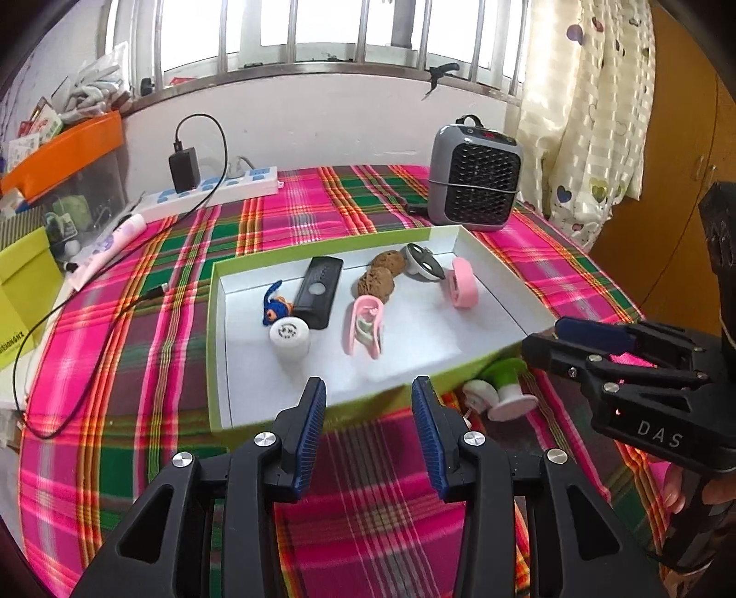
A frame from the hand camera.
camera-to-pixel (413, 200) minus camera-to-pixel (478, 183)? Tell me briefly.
About 0.109 meters further away.
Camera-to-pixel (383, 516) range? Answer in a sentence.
That's 0.123 meters.
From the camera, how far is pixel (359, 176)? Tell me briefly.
Roughly 0.459 meters.
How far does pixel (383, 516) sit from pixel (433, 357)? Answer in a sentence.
It's about 0.115 meters.
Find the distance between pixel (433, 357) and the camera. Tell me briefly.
0.199 meters, roughly.
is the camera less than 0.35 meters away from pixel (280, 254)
yes
